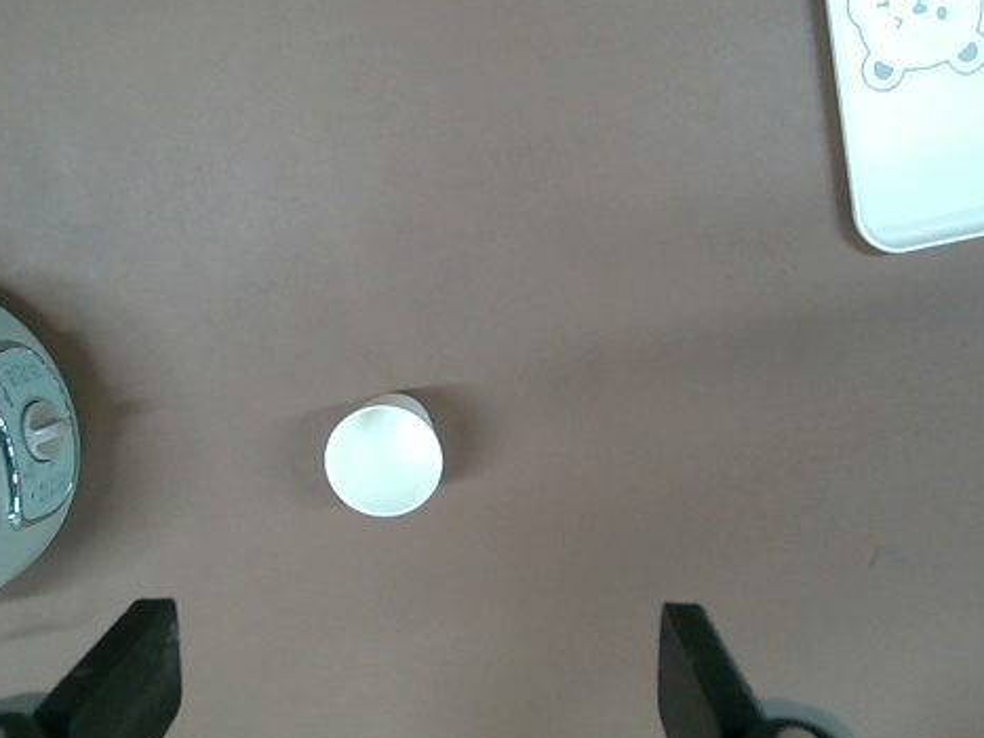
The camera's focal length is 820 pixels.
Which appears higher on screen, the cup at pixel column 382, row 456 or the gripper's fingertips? the cup at pixel column 382, row 456
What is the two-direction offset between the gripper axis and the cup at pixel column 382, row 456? 4.7 centimeters to the left; 4.7 centimeters down
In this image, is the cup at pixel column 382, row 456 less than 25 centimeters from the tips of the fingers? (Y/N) N
